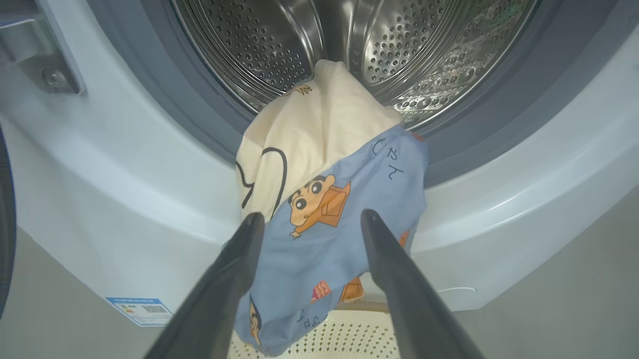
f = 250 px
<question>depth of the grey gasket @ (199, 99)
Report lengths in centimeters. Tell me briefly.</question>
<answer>16.8 centimeters or so.</answer>
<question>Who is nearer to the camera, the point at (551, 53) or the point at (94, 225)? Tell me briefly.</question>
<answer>The point at (551, 53), by the look of it.</answer>
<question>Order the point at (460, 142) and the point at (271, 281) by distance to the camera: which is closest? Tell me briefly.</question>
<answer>The point at (271, 281), I think.</answer>
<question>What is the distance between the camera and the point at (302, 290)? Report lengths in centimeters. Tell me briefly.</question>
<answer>Somewhere near 17.3 centimeters.</answer>
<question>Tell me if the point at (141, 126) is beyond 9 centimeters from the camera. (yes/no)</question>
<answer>yes</answer>
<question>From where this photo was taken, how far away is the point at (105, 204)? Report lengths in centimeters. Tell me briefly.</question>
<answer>Estimated at 17.5 centimeters.</answer>
